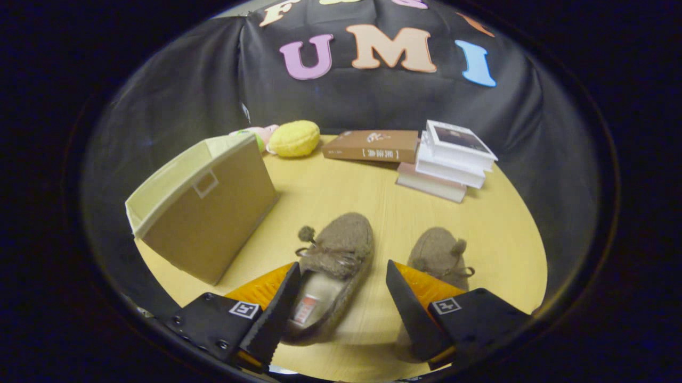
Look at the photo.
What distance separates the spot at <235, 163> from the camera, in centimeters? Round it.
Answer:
25 centimeters
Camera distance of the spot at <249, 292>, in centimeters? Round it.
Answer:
8 centimeters
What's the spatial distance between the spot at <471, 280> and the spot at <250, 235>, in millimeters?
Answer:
419 millimeters
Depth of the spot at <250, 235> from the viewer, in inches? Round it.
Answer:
12 inches
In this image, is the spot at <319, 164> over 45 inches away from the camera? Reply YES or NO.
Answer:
NO
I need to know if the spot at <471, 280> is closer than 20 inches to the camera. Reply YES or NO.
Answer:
YES
